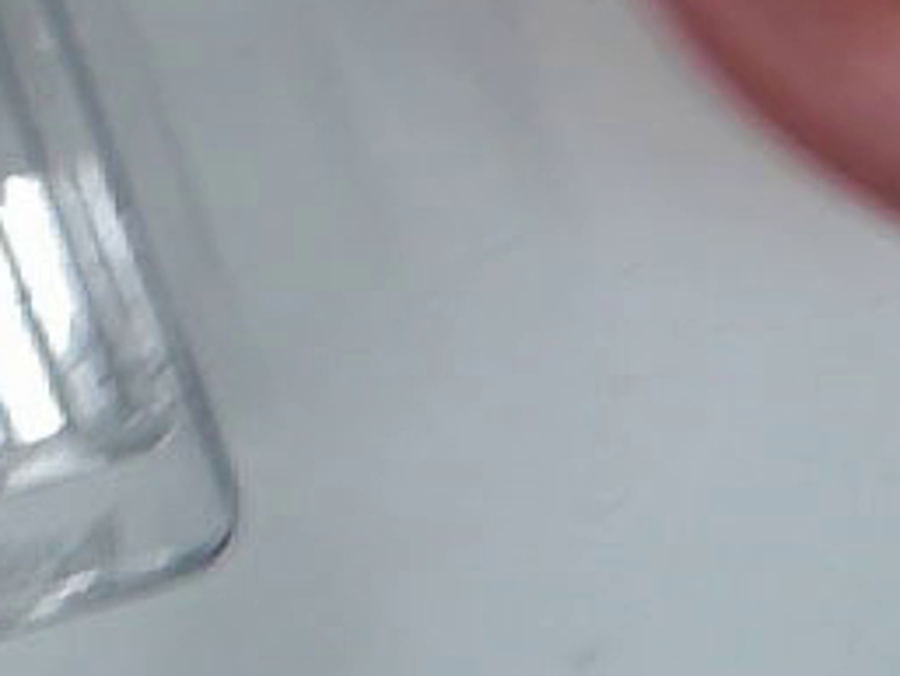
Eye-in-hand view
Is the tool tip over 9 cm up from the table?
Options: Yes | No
Yes
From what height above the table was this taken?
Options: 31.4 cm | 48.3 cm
31.4 cm
